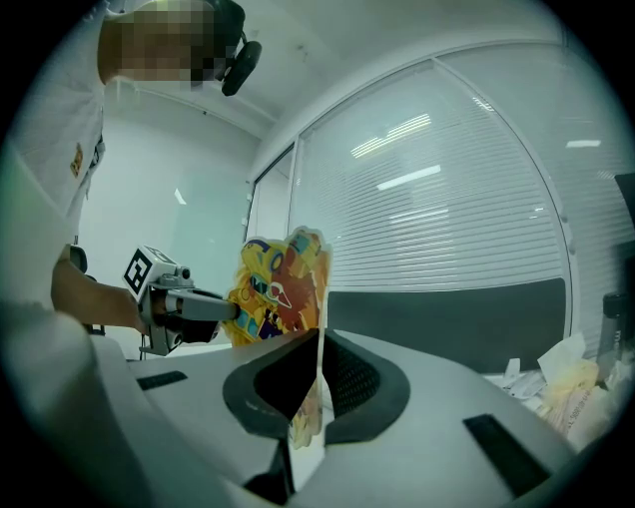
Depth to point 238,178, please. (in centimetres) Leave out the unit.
172.7
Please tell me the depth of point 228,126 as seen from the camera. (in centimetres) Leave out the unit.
170.4
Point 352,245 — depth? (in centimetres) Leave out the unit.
63.9
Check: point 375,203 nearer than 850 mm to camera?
yep
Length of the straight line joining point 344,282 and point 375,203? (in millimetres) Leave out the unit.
366
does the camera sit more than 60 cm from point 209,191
yep
